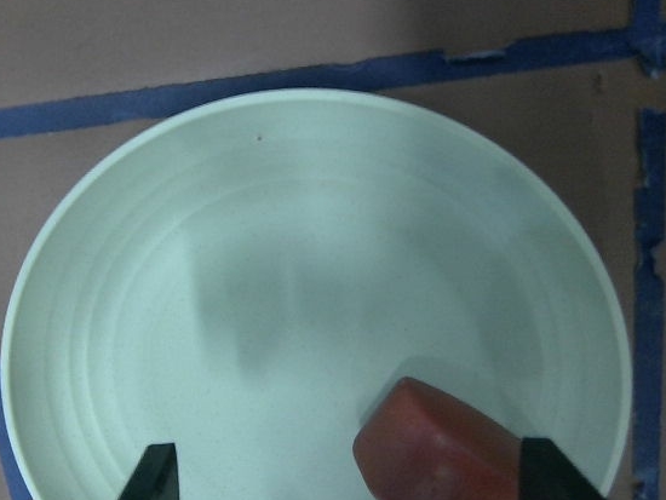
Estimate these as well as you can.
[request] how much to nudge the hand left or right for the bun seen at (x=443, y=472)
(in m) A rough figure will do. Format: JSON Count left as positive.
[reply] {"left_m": -0.03}
